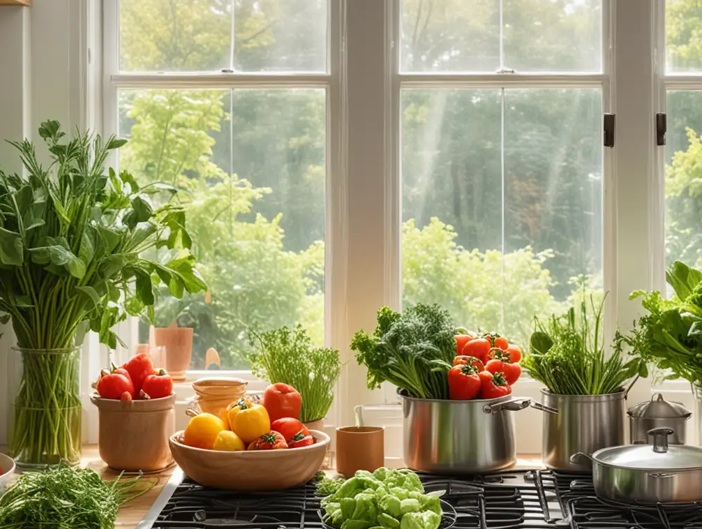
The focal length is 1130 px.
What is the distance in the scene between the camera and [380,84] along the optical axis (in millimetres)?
2936

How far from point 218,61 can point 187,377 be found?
828mm

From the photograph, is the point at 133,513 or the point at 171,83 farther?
the point at 171,83

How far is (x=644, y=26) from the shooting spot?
2865 mm

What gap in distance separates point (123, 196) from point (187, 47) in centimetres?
48

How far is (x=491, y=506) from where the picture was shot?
2334mm

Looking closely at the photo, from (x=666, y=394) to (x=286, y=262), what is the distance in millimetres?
1052

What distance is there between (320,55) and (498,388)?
1027 millimetres

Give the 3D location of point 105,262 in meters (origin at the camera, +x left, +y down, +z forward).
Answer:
(0.56, 0.00, 2.68)

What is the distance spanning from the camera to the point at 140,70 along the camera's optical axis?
10.0 ft

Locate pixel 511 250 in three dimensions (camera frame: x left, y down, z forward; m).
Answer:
(-0.42, -0.04, 2.95)

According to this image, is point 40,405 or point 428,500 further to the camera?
point 40,405

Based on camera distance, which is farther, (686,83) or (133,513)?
(686,83)

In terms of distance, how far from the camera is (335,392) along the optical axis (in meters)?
2.96

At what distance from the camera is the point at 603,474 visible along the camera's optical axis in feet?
7.55

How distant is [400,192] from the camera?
297 cm

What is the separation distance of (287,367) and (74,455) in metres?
0.55

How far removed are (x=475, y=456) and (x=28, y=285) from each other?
1.09 meters

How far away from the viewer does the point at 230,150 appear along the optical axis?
302 cm

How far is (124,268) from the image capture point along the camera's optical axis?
2743mm

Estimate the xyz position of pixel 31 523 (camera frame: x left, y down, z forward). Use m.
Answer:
(0.62, 0.51, 2.26)
